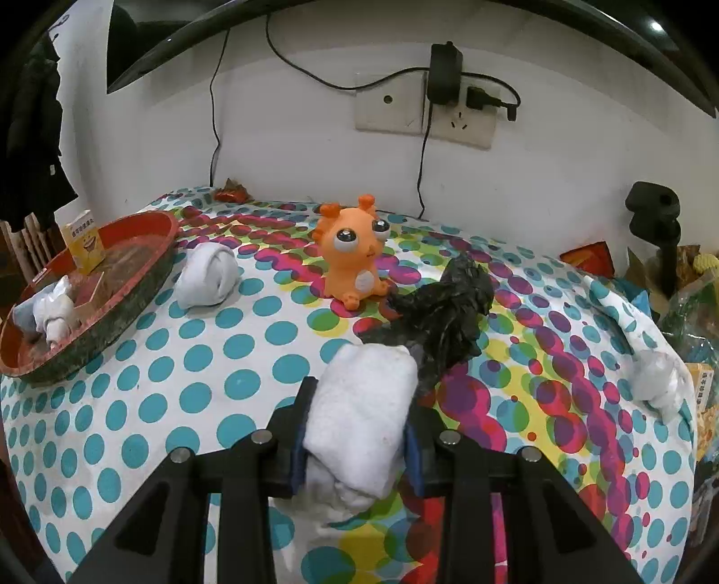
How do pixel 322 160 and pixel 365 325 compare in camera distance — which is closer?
pixel 365 325

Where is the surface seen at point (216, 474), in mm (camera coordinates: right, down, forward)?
(-40, 47, 62)

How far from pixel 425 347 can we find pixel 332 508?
0.101 m

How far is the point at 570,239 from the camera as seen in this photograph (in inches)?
10.86

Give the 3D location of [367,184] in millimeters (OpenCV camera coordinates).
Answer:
(18, -170, 348)

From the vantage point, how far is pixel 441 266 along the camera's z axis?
267mm

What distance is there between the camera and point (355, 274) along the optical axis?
209 millimetres

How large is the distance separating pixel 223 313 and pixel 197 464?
16.9 centimetres

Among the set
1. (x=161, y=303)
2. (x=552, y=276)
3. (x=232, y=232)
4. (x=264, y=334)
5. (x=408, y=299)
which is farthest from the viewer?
(x=232, y=232)

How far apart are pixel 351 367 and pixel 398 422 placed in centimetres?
2.6

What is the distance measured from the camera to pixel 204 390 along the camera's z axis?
0.515 feet

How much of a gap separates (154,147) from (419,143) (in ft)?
1.882

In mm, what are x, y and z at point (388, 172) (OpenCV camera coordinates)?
(44, -179, 327)

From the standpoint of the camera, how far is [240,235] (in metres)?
0.316

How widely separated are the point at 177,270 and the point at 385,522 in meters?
0.303

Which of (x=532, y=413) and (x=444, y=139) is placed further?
(x=444, y=139)

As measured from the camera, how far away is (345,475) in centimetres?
7.5

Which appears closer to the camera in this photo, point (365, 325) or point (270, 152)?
point (365, 325)

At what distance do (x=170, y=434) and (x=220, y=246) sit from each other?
15.6 centimetres

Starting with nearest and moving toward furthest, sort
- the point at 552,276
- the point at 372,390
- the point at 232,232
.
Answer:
the point at 372,390
the point at 552,276
the point at 232,232

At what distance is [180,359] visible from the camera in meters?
0.174

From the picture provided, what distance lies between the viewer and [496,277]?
25.6 centimetres

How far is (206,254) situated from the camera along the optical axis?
0.653 feet
